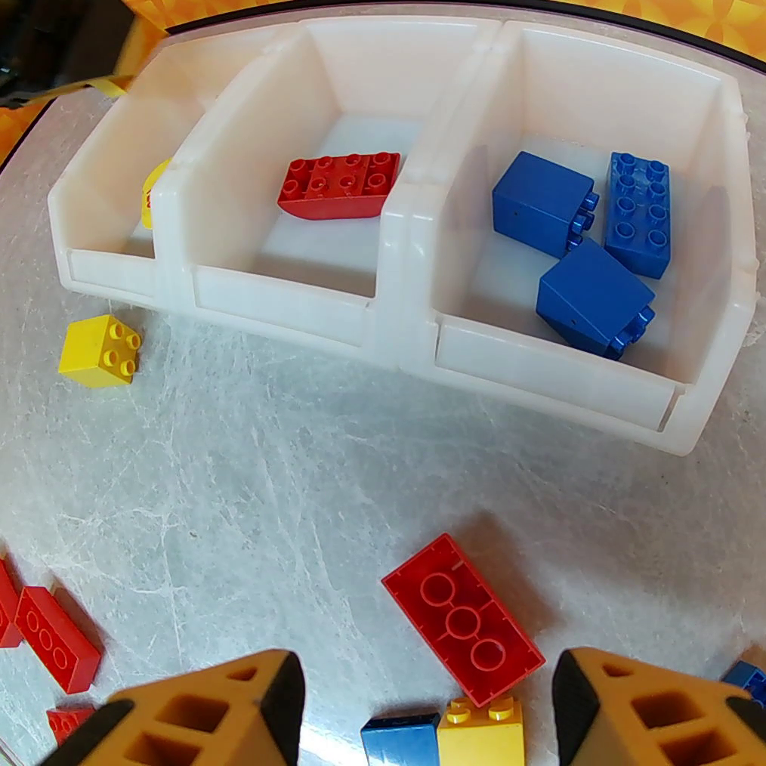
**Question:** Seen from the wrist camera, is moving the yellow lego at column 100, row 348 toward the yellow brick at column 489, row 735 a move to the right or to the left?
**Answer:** Right.

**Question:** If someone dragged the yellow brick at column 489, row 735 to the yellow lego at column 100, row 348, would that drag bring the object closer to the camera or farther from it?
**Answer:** Farther.

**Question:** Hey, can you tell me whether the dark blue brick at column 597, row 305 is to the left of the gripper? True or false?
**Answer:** False.

